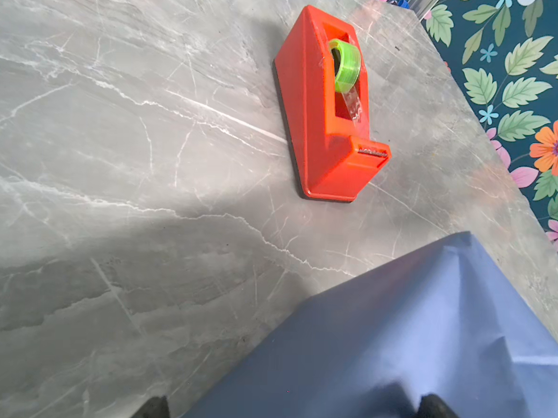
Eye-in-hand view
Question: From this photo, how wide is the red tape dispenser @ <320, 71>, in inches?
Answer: Around 3.0 inches

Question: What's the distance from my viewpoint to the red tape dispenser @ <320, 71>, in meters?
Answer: Around 0.266 meters

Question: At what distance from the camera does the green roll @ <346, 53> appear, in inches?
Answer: Around 10.6 inches

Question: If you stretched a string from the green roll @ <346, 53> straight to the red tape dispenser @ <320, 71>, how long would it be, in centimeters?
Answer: Around 2.7 centimeters

